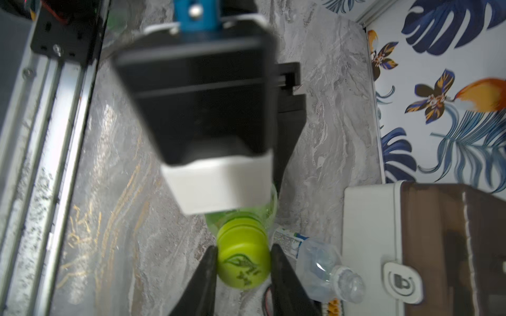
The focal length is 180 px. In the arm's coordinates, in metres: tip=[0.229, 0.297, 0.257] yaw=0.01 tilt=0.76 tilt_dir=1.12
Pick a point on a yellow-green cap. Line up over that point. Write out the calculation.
Yellow-green cap: pixel (241, 238)
Where the gripper would land: (246, 255)
Gap right in the picture ≈ -0.007 m
Gap up in the picture ≈ 0.010 m
Picture right, in the arm's axes = (cos(yaw), sin(yaw)) = (cos(0.01), sin(0.01)) = (1.000, 0.010)
Picture up, in the arm's axes = (-sin(yaw), cos(yaw)) = (-0.010, 1.000)
Move = gap right × picture right + gap up × picture up = -0.007 × (1.000, 0.010) + 0.010 × (-0.010, 1.000) = (-0.007, 0.010) m
Goal = tip + move = (0.229, 0.297) + (-0.007, 0.010) = (0.222, 0.307) m
Distance to move = √((-0.007)² + 0.010²) = 0.012 m
Already lined up (within 0.02 m)? 0.012 < 0.02, so yes
